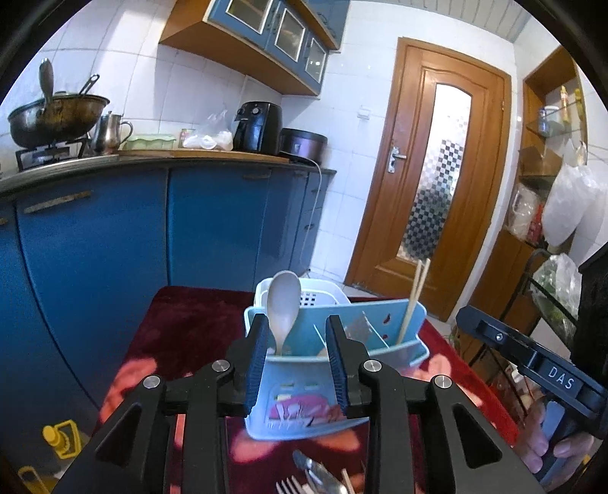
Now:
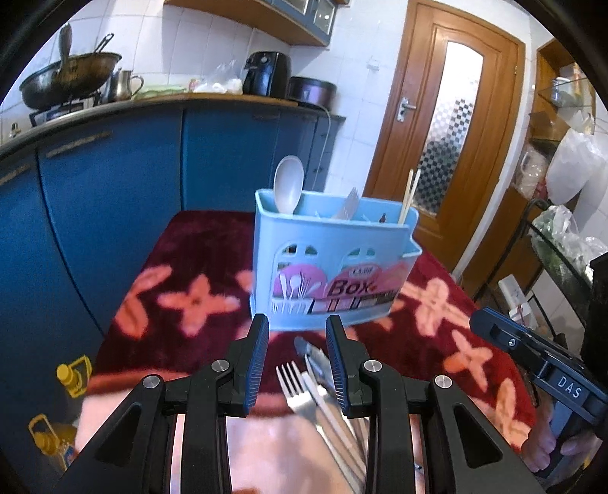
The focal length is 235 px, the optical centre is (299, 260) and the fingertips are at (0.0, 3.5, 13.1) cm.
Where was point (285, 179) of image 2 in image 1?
[279, 296]
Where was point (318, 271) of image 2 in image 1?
[318, 398]
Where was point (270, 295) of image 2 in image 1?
[266, 417]
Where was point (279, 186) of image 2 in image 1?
[272, 304]
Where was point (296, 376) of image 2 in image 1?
[296, 489]
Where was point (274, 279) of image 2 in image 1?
[270, 406]
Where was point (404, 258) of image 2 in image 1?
[412, 366]
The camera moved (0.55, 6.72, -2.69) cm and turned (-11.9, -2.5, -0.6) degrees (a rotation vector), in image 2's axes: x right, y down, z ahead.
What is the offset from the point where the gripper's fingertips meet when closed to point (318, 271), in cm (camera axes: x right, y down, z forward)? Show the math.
In image 1: (318, 398)
Lens distortion: too large to triangulate
Estimated depth ≈ 21.7 cm
Right of the camera = (x - centre x) · depth / focal length = (318 - 299) · 21.7 / 235 = 1.8 cm
Down from the camera = (y - centre y) · depth / focal length = (271 - 260) · 21.7 / 235 = 1.0 cm
From the fingertips = (right, down, depth) - fingertips = (1.8, 1.0, 21.7) - (0.0, 3.5, 13.1) = (1.8, -2.5, 8.6) cm
Would the fingertips close on that exact spot? no
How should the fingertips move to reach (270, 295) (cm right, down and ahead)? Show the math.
In image 1: (266, 417)
Lens distortion: too large to triangulate
Estimated depth ≈ 22.9 cm
Right of the camera = (x - centre x) · depth / focal length = (270 - 299) · 22.9 / 235 = -2.8 cm
Down from the camera = (y - centre y) · depth / focal length = (295 - 260) · 22.9 / 235 = 3.4 cm
From the fingertips = (right, down, depth) - fingertips = (-2.8, 3.4, 22.9) - (0.0, 3.5, 13.1) = (-2.8, -0.1, 9.8) cm
Would the fingertips close on that exact spot? no
